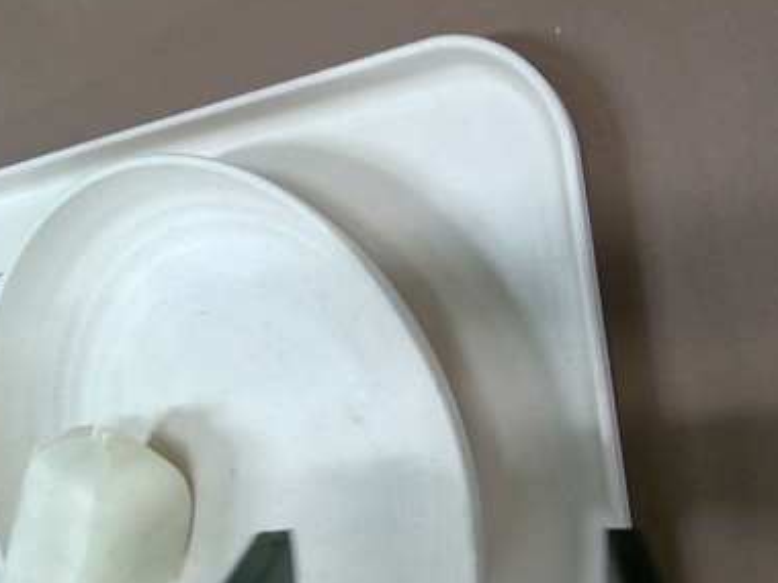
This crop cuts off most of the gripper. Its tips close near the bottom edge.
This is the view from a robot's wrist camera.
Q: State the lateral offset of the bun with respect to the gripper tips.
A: left 0.107 metres
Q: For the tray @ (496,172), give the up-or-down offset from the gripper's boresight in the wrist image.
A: up 0.081 metres
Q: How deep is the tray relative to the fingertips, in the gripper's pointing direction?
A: 0.048 metres
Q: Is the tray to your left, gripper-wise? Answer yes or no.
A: no
